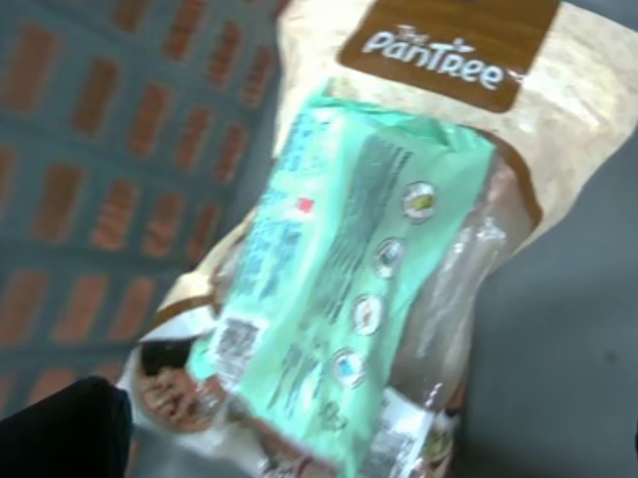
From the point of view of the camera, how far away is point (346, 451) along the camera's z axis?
0.568 ft

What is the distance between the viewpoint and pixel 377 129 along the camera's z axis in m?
0.18

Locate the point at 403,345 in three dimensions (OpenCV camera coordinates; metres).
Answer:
(0.029, 0.036, 0.178)

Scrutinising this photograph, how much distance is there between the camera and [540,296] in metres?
0.20

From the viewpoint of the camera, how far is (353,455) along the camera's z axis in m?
0.17

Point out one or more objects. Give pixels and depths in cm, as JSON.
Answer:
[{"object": "mint-green packet", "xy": [341, 294], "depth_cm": 17.4}, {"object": "brown PanTree pouch", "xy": [482, 48], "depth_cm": 18.9}]

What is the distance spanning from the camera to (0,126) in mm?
158

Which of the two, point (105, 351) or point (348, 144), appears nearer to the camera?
point (348, 144)

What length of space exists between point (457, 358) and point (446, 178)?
64 millimetres

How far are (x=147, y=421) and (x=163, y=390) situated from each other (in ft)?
0.04

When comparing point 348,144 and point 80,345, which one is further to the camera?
point 80,345

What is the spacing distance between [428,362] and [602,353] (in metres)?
0.07

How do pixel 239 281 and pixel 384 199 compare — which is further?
pixel 239 281

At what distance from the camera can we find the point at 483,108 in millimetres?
179

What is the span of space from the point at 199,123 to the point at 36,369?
0.11m

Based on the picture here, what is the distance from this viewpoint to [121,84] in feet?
0.60

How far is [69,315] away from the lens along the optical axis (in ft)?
0.65

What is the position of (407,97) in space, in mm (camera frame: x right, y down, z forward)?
(32, -51, 187)
